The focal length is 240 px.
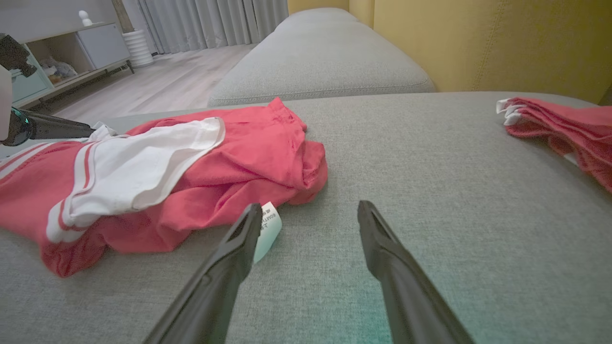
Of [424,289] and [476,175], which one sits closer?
[424,289]

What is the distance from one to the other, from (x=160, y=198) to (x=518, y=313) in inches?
8.27

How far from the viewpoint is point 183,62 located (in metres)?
2.666

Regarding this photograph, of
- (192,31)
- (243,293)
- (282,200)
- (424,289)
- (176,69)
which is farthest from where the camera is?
(192,31)

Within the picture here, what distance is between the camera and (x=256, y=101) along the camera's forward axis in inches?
20.98

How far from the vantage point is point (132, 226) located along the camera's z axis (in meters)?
0.152

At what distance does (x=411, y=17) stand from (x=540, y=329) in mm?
897

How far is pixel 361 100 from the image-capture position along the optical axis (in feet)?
1.107

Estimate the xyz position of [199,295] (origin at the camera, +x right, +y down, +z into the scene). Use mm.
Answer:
(-29, 29, 64)

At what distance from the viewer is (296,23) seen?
1.341 metres

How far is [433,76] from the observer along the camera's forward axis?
1.920 feet

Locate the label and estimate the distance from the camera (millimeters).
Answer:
[269, 229], 148 millimeters

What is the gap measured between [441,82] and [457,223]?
53.4 centimetres

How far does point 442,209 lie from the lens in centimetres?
16.3

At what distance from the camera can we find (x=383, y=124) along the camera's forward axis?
260mm

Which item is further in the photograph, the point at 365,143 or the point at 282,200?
the point at 365,143

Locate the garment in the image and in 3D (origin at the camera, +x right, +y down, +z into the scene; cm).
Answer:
(191,166), at (-8.1, -1.7, 16.5)

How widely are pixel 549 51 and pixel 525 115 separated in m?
0.349

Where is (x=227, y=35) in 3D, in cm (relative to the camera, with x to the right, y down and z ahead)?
(-108.1, -213.1, 317.0)
